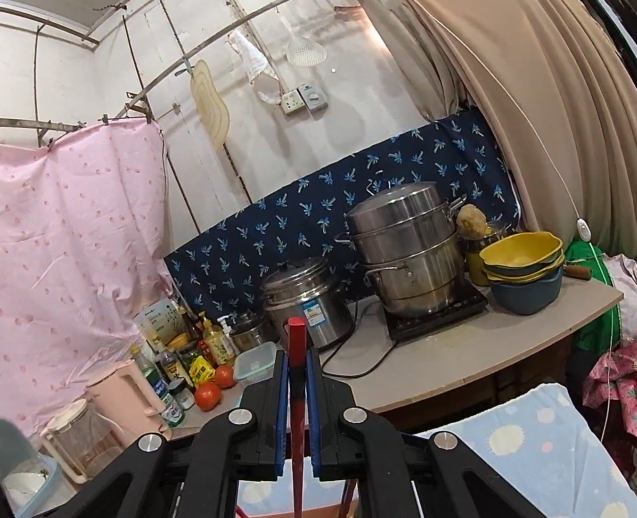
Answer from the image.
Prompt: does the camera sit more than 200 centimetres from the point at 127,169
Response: no

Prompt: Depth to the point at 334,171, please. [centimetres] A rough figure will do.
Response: 102 centimetres

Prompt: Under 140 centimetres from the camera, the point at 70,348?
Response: yes

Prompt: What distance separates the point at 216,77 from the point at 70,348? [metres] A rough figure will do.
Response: 1.24 metres

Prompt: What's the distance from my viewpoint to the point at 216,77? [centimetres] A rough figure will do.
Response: 110 centimetres

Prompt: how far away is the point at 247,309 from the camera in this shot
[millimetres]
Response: 1240 millimetres

